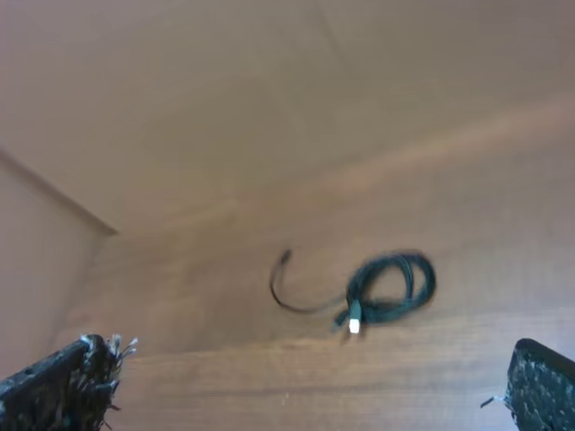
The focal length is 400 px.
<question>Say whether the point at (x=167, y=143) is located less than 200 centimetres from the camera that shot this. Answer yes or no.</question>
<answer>Yes.</answer>
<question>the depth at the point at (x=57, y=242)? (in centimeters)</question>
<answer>110.1</answer>
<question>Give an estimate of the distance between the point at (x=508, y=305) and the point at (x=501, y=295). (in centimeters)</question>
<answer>1.5</answer>
